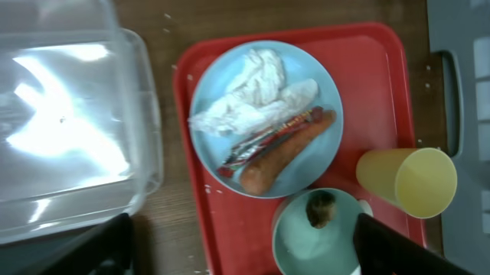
Query: How far does the arm still need to advance before the fingertips are even with the plate near (308, 165)?
Result: 19.7 cm.
Query: Is the white tissue near (257, 104) on the gripper's right or left side?
Result: Right.
Query: How far is the small brown food scrap near (320, 205) laterally from where the fingertips are?
Result: Right: 9.1 cm.
Query: Forward distance along the gripper's pointing direction, fingertips to the white tissue near (257, 104)?
Result: 19.9 cm.
Query: Sideways distance, fingertips to the plate near (308, 165)?
Result: Right: 8.0 cm.
Query: How far in the gripper's pointing direction does the small brown food scrap near (320, 205) lie beyond the fingertips?
Result: 16.4 cm.
